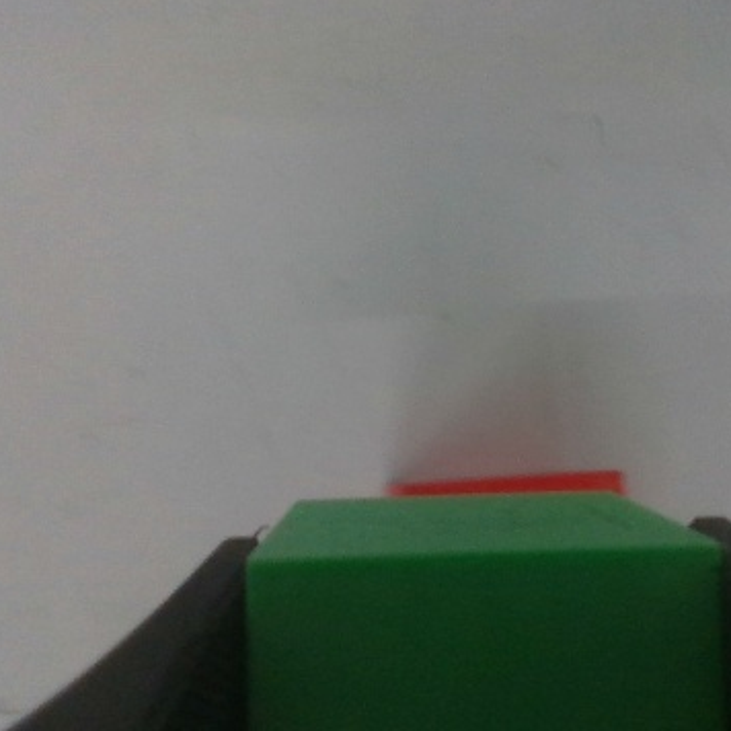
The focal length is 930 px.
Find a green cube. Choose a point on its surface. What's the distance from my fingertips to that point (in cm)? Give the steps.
Where the fingertips would meet: at (477, 604), depth ≈ 11.9 cm
Green cube: at (495, 610), depth ≈ 10.1 cm
Forward = object depth − fingertip depth = 10.1 − 11.9 = -1.8 cm
Right of the fingertips ≈ 0.1 cm
Down from the fingertips ≈ -0.4 cm
Total distance = √(forward² + right² + down²) = √((-1.8)² + 0.1² + (-0.4)²) = 1.8 cm
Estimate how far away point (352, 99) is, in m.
0.257
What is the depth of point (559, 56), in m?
0.269
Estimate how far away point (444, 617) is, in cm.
10.0
